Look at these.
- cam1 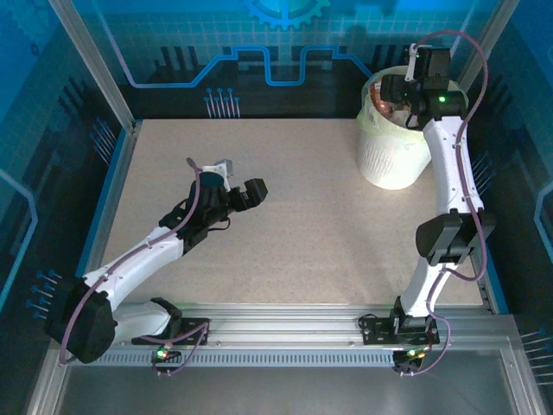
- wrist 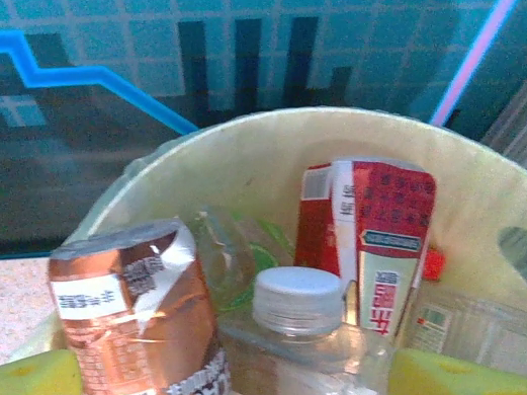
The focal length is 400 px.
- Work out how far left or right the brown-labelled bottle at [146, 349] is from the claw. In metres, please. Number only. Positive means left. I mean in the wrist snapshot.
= 0.030
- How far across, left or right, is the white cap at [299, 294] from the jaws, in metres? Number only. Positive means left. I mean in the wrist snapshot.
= -0.028
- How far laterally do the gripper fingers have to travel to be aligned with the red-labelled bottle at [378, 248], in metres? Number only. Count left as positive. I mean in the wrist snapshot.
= -0.074
